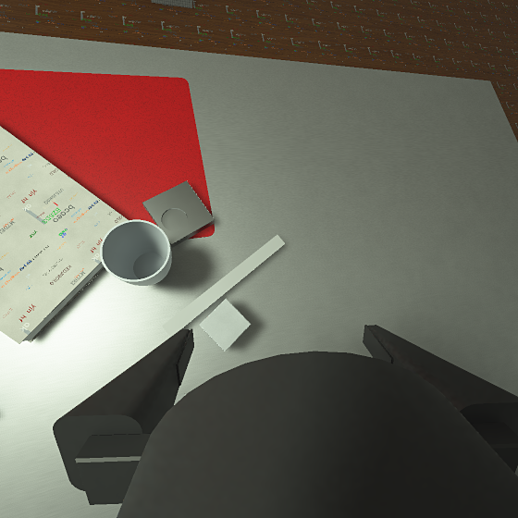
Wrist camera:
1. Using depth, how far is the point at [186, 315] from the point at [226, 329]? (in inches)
2.2 in
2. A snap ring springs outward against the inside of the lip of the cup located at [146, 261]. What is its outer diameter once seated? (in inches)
2.3 in
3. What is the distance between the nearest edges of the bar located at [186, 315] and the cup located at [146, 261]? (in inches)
1.7 in
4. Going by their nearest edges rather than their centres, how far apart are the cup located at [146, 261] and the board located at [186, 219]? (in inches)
0.5 in
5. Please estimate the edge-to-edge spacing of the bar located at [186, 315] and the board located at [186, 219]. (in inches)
2.6 in
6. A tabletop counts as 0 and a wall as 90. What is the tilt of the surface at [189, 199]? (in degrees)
0 degrees
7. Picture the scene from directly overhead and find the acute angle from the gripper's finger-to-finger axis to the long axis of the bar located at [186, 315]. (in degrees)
40 degrees
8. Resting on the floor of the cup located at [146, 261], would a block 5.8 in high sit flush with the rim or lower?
nope
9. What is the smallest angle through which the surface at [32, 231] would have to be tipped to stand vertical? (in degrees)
90 degrees
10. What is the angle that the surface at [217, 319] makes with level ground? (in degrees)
0 degrees
